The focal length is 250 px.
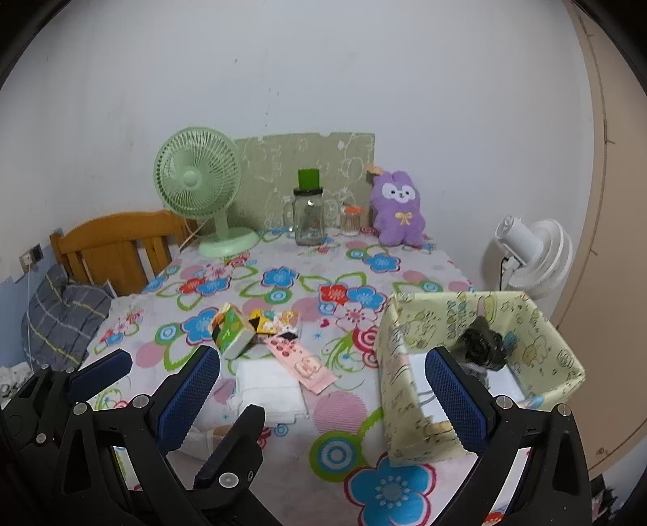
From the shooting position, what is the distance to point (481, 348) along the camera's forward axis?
210mm

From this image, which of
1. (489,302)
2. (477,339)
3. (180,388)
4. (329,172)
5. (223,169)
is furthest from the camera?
(329,172)

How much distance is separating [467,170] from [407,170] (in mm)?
208

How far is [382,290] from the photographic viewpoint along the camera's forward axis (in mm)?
432

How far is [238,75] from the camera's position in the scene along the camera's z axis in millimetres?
494

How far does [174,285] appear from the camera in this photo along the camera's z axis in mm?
466

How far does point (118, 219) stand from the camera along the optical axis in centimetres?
66.0

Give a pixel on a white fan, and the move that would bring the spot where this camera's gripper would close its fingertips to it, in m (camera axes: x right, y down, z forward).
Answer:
(533, 255), offset (0.641, -0.104, 0.418)

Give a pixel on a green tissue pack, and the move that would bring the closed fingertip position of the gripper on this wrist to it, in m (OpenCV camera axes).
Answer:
(232, 331), offset (-0.114, 0.033, 0.168)

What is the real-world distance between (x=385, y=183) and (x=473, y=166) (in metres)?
0.321

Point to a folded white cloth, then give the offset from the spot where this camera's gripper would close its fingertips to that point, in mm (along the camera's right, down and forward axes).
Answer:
(271, 388), offset (-54, 80, 111)

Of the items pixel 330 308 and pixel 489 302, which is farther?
pixel 330 308

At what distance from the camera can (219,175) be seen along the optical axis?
452 mm

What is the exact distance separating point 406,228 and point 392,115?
32.7 cm

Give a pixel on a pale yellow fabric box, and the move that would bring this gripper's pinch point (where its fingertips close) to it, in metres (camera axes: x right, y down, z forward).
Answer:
(409,401), offset (0.058, 0.047, 0.017)

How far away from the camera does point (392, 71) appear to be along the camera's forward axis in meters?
0.489

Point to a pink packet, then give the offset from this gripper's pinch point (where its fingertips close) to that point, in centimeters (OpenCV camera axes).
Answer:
(299, 364), offset (-2.6, 6.2, 14.2)

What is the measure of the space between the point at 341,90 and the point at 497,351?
68.0cm

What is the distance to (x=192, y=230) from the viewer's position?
2.322 feet

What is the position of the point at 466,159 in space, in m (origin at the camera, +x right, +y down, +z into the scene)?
(0.442, -0.362, 0.607)

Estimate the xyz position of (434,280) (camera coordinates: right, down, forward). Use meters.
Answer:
(0.222, 0.005, 0.457)
